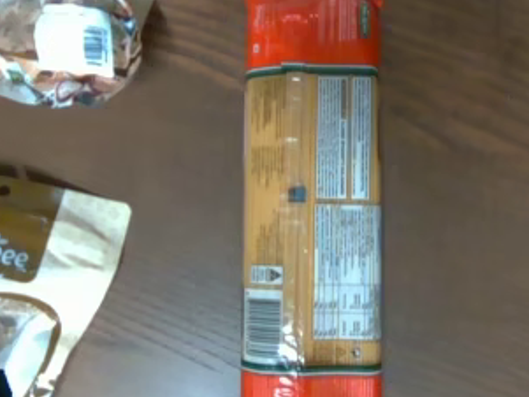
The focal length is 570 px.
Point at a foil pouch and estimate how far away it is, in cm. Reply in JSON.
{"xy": [46, 51], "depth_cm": 34.1}
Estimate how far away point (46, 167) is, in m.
0.381
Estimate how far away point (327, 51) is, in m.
0.347
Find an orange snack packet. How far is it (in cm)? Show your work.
Position in the image: (311, 157)
Endpoints: (245, 213), (380, 214)
Size in the image = √((380 - 245)² + (214 - 213)²) = 135 px
Physical size ≈ 8.2 cm
Distance = focal length · physical size / size in the image = 570 · 8.2 / 135 = 34.6 cm
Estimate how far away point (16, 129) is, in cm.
38.4
